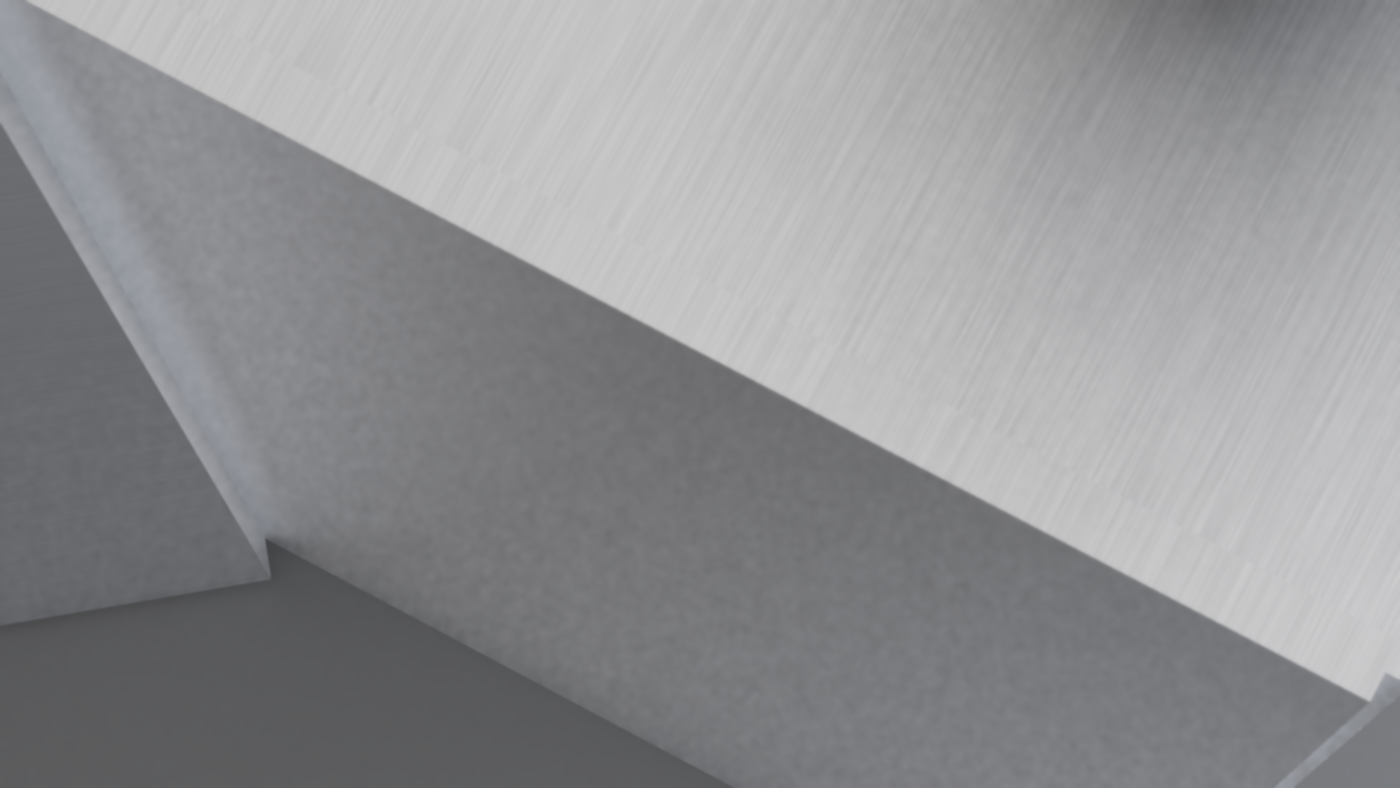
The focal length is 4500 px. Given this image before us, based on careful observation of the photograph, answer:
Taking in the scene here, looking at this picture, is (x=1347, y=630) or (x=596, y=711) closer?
(x=1347, y=630)

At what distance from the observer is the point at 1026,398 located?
0.544 m

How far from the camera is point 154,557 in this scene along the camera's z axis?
92.7cm

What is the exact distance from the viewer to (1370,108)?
551mm

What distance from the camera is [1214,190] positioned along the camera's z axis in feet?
1.801

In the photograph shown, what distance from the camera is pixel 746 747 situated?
2.927ft

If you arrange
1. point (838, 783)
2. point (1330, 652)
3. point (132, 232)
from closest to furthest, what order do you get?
point (1330, 652), point (132, 232), point (838, 783)

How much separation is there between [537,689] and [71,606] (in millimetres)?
102

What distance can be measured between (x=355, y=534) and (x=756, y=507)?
0.905 ft

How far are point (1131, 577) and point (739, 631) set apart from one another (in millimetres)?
214

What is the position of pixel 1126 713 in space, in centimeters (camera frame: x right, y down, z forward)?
(6.0, 4.5, 63.0)

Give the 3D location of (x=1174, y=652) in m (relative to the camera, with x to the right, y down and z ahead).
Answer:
(0.060, 0.033, 0.570)

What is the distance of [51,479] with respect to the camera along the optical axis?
83.2cm

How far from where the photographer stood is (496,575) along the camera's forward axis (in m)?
0.840

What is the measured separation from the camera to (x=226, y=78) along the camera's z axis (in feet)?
1.809

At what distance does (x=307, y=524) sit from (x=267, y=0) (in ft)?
1.221

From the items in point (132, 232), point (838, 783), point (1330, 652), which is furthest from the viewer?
point (838, 783)

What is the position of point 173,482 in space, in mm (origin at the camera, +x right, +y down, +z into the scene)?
(-100, 17, 855)

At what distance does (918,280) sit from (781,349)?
1.9 centimetres

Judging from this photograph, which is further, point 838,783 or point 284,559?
point 284,559

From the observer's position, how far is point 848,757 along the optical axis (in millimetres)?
827

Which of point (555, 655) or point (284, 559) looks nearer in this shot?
point (555, 655)

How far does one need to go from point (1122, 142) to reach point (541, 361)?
0.095m
